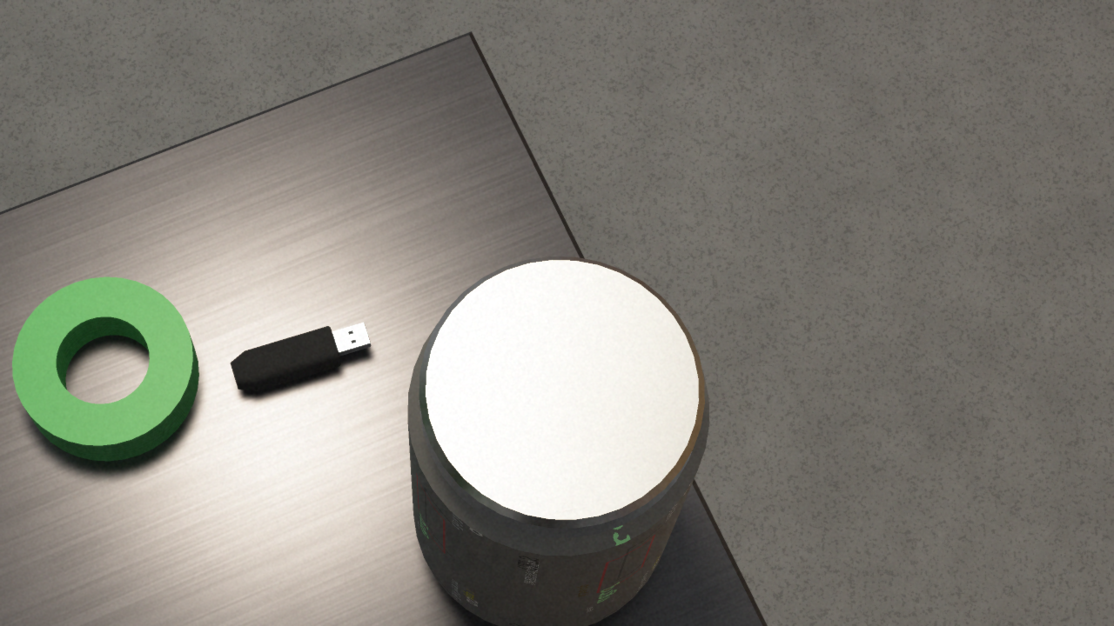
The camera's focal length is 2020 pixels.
[request] Nearer to camera: the jar at (553, 441), or the plug at (297, 356)? Answer in JSON.
[reply] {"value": "jar"}
[request] Work out how far point (583, 542) is from the camera's viewpoint. In cm, please. Answer in JSON.
[reply] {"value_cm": 58.1}
[request] How far do you reckon the plug at (297, 356) is from point (583, 542) in cm? Answer in JSON.
[reply] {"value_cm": 17.1}
[request] Which is closer: point (476, 612), point (590, 277)? Answer in JSON.
[reply] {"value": "point (590, 277)"}
[request] For this image, determine the depth of point (23, 349). In cm, please. Answer in JSON.
[reply] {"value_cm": 70.0}
[request] point (399, 391) vs point (682, 309), which is further away
Answer in JSON.
[reply] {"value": "point (682, 309)"}
[request] Looking at this photo, what's the depth of point (578, 342) in cm? Answer in JSON.
[reply] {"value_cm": 58.4}
